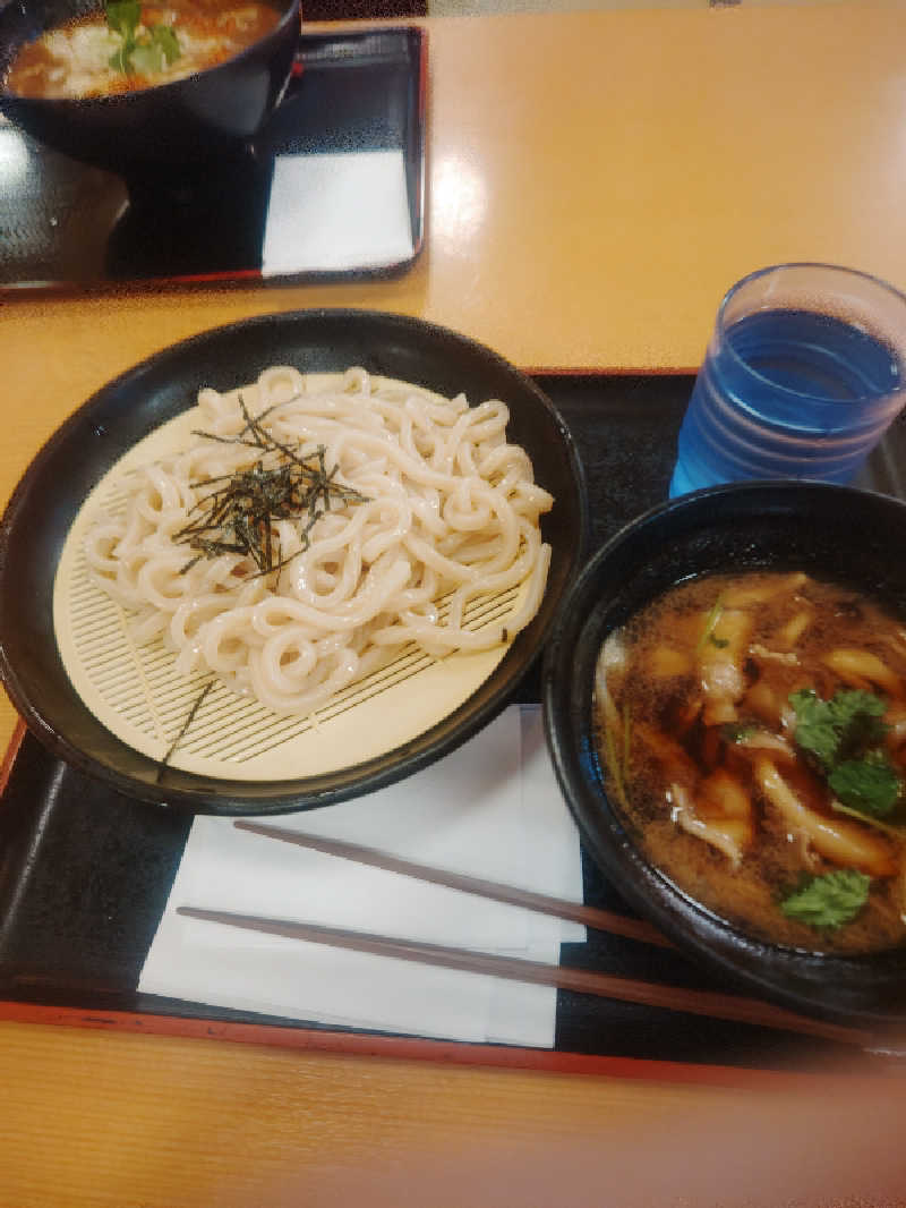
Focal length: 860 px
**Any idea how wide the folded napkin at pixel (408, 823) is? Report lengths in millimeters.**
82 mm

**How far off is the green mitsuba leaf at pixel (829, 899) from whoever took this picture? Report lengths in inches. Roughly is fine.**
9 in

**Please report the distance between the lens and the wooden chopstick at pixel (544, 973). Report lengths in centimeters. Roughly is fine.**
27 cm

